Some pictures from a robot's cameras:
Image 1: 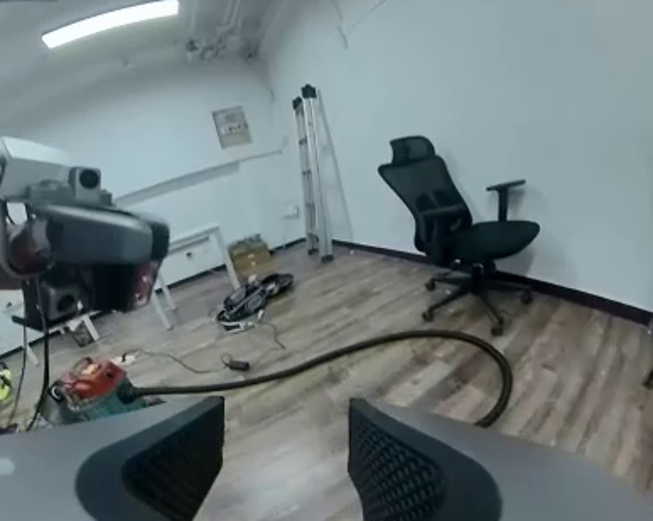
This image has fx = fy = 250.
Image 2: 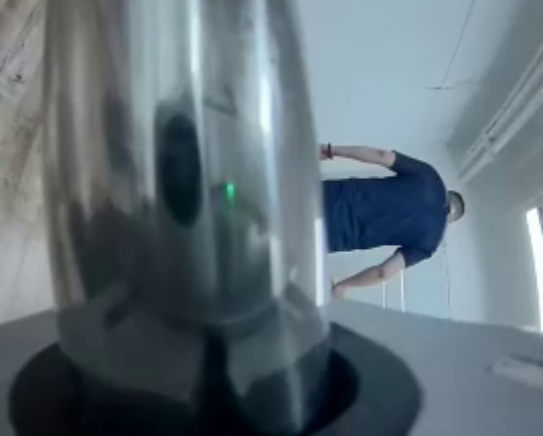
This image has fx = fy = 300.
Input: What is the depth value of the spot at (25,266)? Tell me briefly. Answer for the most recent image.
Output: Depth: 74 cm.
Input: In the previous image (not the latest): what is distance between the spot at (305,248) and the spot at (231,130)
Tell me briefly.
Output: Roughly 194 cm in a straight line.
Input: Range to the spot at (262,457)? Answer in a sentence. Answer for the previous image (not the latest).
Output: It's 78 cm away.
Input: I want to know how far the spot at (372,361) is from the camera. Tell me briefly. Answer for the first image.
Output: About 123 cm.
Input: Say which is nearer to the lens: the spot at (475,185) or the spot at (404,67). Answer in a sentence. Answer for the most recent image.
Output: That would be the spot at (404,67).
